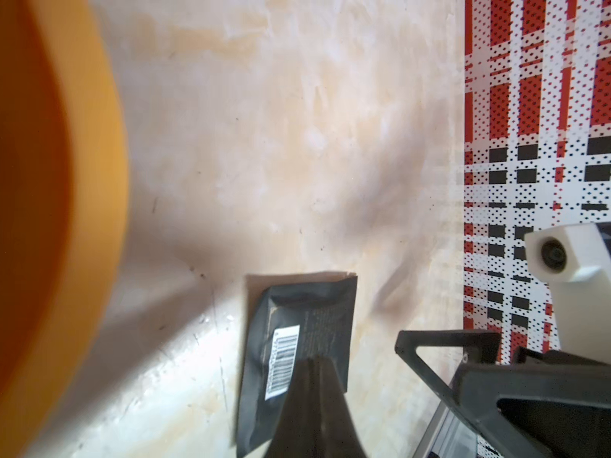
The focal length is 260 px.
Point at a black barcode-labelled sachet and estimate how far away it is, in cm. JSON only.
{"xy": [283, 349], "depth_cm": 14.0}
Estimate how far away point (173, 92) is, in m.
0.094
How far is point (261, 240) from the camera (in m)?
0.126
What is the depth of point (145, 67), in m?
0.088
